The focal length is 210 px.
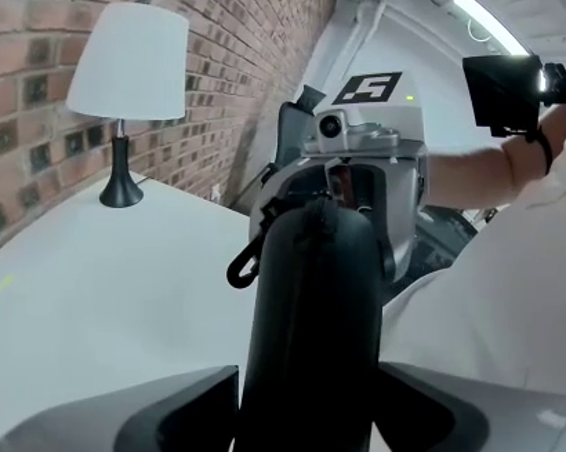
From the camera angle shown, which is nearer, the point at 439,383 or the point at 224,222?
the point at 439,383

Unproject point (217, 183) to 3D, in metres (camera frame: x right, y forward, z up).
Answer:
(-0.418, 1.322, 0.274)

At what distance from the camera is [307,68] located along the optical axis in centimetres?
239.9

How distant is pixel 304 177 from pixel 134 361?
285mm

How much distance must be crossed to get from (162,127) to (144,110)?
39.1 centimetres

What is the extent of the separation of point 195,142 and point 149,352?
84.0 centimetres

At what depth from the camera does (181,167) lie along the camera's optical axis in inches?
32.27

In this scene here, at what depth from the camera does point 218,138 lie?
105.9cm

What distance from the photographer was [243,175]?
1871 mm

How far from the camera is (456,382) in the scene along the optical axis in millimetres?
54

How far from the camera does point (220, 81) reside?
2.632 ft

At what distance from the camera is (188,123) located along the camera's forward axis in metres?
0.73

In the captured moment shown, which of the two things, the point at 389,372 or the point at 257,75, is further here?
the point at 257,75

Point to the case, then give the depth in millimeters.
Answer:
[314,316], 78 millimeters

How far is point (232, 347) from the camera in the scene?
25.9cm

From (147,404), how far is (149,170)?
28.94 inches

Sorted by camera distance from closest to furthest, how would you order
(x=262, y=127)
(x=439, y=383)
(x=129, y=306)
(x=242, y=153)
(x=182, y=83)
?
(x=439, y=383)
(x=129, y=306)
(x=182, y=83)
(x=242, y=153)
(x=262, y=127)

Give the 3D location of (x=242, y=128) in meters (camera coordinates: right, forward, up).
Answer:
(-0.268, 1.334, 0.642)
